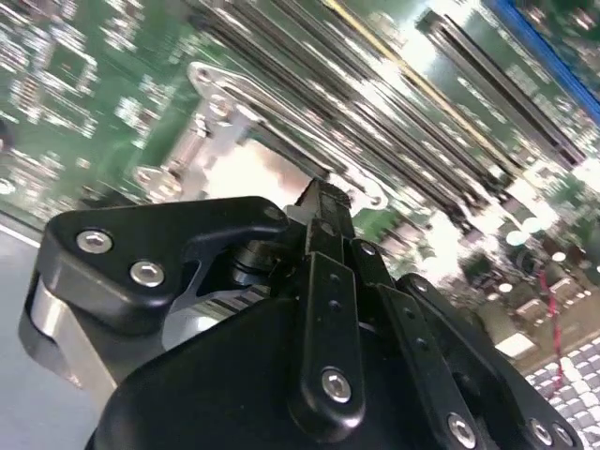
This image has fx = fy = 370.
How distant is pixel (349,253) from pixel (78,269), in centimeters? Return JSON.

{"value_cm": 8.1}

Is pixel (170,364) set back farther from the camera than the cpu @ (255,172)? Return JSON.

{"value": false}

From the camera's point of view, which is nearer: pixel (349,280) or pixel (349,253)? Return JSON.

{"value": "pixel (349,280)"}

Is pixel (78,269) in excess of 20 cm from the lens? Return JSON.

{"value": false}

